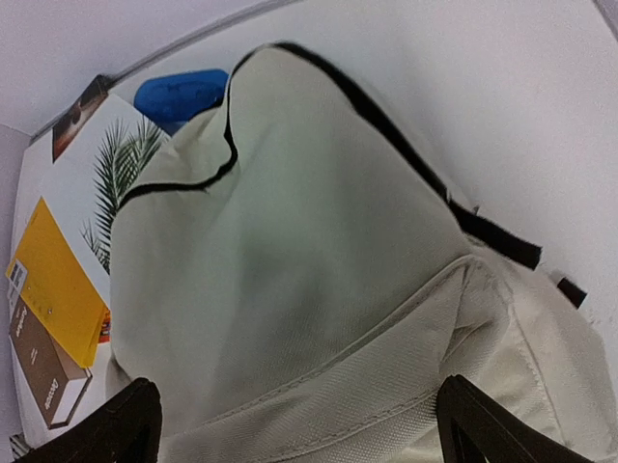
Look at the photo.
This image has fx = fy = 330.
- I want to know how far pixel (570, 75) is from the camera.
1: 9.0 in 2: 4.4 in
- 1
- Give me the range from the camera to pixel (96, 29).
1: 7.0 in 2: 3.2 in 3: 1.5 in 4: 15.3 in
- 4
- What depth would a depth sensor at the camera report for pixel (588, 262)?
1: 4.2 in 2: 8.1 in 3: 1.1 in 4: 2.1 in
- 2
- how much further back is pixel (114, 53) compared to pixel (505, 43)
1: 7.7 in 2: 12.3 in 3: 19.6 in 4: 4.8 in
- 1
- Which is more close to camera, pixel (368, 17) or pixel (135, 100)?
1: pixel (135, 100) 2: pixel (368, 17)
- 2
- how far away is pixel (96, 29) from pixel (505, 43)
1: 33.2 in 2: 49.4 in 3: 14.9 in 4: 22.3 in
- 4
